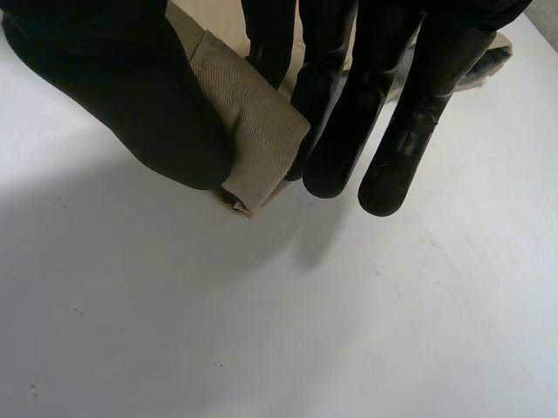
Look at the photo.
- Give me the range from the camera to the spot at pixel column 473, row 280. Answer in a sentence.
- The spot at pixel column 473, row 280 appears at a camera distance of 20.0 centimeters.
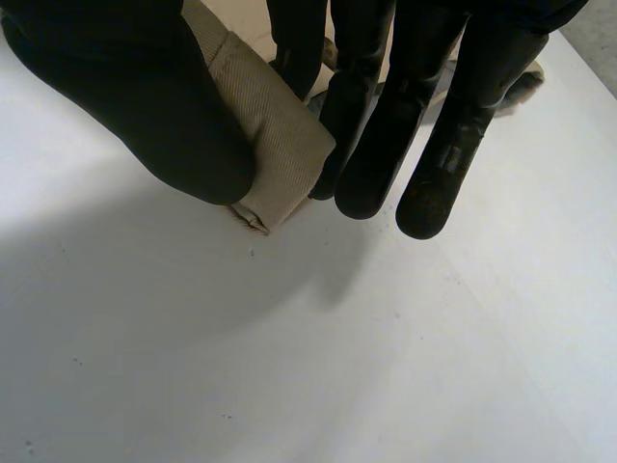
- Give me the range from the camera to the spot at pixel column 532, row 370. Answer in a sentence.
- The spot at pixel column 532, row 370 appears at a camera distance of 20.3 centimeters.
